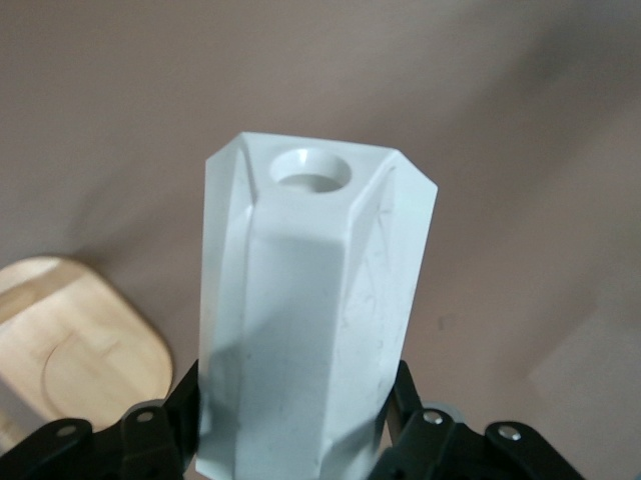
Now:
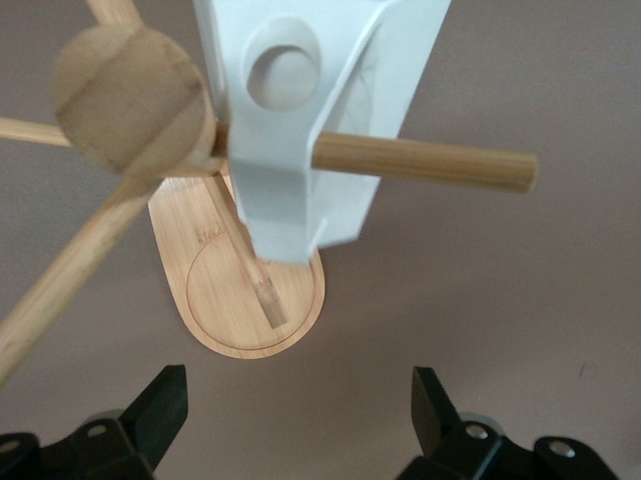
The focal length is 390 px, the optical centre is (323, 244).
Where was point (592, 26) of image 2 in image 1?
[313, 45]
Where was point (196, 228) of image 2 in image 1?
[32, 351]
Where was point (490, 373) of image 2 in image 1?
hidden
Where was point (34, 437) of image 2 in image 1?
on the gripper
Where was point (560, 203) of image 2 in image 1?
hidden
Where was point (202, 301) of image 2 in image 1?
[66, 403]
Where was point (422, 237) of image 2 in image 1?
hidden
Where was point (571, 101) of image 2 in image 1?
[323, 113]
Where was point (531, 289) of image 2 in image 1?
hidden
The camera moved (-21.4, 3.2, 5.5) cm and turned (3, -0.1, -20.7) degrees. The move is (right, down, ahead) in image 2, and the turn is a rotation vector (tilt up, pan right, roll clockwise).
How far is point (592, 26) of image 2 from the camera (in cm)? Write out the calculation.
Same point in image 1: (313, 45)
Lens distortion: small
With the camera's turn undone = (313, 45) rotated by (-3, 0.1, 20.7) degrees = (380, 79)
Disparity in x = 380 - 592 = -212 px
Pixels from centre = 380 - 323 = 57 px
Depth = (focal length * move right - pixels from centre * move ahead) / disparity = (390 * (-21.4) - 57 * 5.5) / (-212) = (-8346 - 313.5) / (-212) = -8659.5 / (-212) = 40.8 cm
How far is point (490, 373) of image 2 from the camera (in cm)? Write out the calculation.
Same point in image 1: hidden, so can't triangulate
Estimated depth: about 45.2 cm
